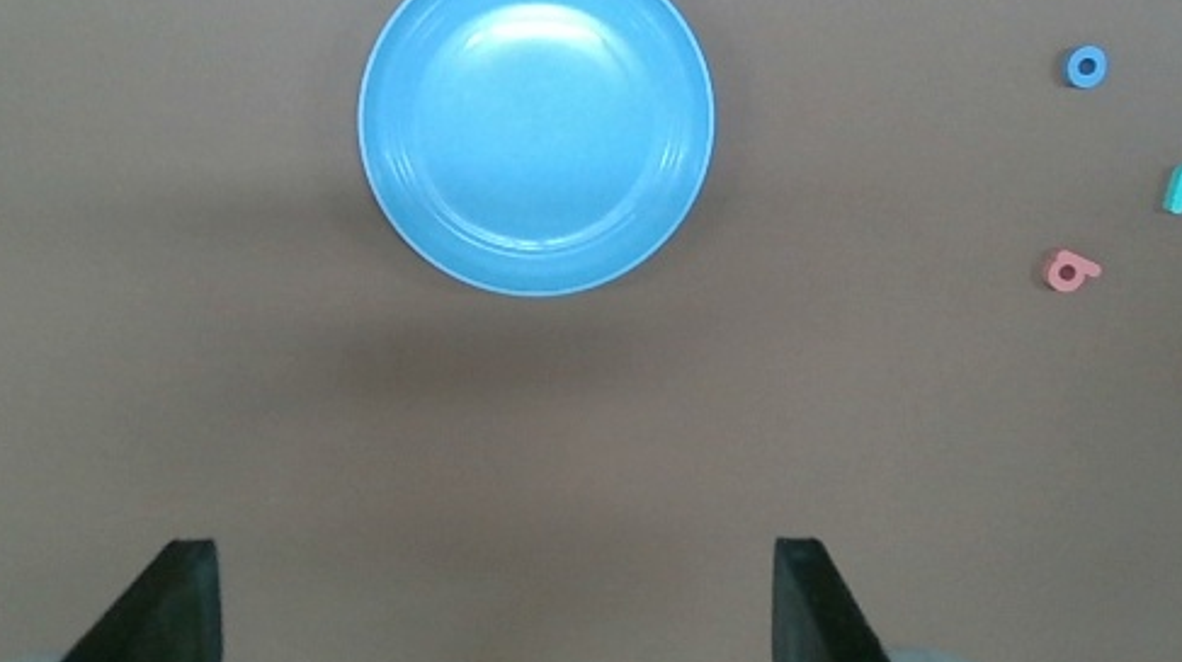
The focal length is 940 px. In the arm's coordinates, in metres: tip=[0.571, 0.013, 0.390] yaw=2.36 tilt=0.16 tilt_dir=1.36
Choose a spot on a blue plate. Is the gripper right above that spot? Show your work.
Blue plate: at (537, 90)
Spot straight below the gripper: (481, 164)
Error right in the picture ≈ 0.033 m
Error up in the picture ≈ 0.042 m
Picture right, in the arm's axes = (cos(yaw), sin(yaw)) = (cos(2.36), sin(2.36)) = (-0.710, 0.704)
Picture up, in the arm's axes = (-sin(yaw), cos(yaw)) = (-0.704, -0.710)
Move = error right × picture right + error up × picture up = 0.033 × (-0.710, 0.704) + 0.042 × (-0.704, -0.710) = (-0.053, -0.007) m
Goal = tip + move = (0.571, 0.013) + (-0.053, -0.007) = (0.518, 0.006) m
Length of the move = √((-0.053)² + (-0.007)²) = 0.053 m
Lined up (within 0.02 m)? 0.053 ≥ 0.02, so no
